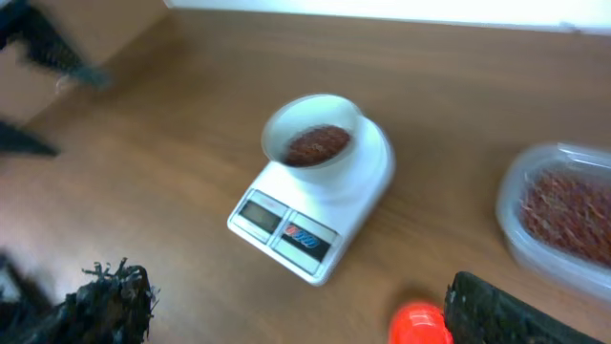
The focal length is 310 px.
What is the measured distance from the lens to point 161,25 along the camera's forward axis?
95.0 cm

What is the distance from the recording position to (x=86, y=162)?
623 millimetres

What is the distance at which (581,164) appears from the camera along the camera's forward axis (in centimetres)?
28.3

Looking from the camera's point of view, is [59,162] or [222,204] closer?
[222,204]

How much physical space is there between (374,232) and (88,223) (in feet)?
1.548

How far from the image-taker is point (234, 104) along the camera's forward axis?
1.963 feet

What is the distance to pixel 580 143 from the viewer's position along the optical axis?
0.364m

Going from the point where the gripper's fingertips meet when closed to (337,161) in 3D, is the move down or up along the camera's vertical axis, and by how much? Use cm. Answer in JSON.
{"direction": "up", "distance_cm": 4.5}

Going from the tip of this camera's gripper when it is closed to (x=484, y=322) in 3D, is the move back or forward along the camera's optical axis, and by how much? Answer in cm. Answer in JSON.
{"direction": "back", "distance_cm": 1.7}

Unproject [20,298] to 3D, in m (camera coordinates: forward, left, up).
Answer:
(0.434, 0.399, -0.180)

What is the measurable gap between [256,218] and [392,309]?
7.66 inches

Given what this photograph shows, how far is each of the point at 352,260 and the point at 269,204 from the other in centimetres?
12.8

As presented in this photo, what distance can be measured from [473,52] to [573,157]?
0.950ft

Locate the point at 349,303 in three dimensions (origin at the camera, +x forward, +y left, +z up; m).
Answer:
(0.330, -0.050, -0.141)

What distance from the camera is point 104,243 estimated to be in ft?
1.578

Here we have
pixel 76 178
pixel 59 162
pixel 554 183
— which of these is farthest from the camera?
pixel 59 162

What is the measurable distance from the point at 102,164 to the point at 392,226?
0.557 metres

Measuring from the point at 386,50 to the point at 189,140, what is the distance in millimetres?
399

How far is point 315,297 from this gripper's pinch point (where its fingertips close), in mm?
270

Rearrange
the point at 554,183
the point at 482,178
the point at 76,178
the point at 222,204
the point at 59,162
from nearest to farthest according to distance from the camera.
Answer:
the point at 554,183 < the point at 482,178 < the point at 222,204 < the point at 76,178 < the point at 59,162

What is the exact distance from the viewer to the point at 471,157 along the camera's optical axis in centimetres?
39.3

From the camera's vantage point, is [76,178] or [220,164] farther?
[76,178]

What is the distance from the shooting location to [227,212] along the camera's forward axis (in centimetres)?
44.7

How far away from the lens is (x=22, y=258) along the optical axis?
0.514m

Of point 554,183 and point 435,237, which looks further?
point 435,237

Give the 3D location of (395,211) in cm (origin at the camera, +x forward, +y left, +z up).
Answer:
(37.7, -11.3, -4.9)

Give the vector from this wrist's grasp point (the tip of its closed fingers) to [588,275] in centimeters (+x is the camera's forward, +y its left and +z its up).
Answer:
(13.3, -21.2, -4.2)
